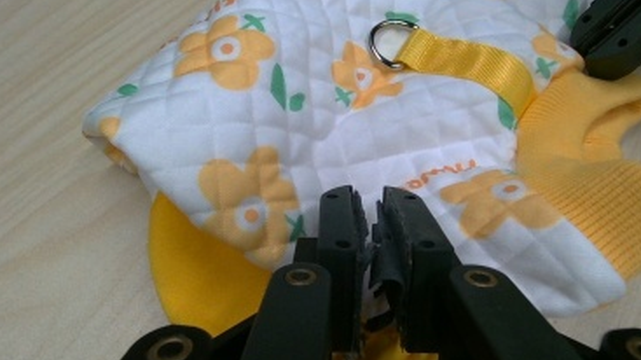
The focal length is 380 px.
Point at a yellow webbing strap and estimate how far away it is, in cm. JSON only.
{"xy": [467, 65], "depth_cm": 12.5}
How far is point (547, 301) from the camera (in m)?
0.088
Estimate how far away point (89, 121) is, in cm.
10.1
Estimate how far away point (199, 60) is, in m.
0.098
